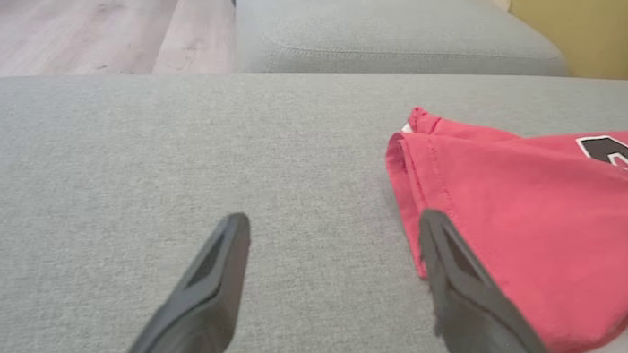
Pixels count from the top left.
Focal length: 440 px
What's the range from the camera to the point at (254, 327)? (in centimeters)
20.3 centimetres
In this picture, how far from the camera is the point at (451, 155)? (in centimeters)
25.8 centimetres
How far from the point at (167, 219) is the point at (206, 104)? (in centimeters)
15.3 centimetres
Compute the depth of the point at (305, 202) in camera coordinates. (in centimeters)
27.2 centimetres
Along the camera's optical axis, how much farther is the point at (143, 299) than the point at (226, 318)? (in centimeters)
12.8 centimetres
The point at (167, 219) is it farther from camera than the point at (206, 104)? Answer yes or no.
no
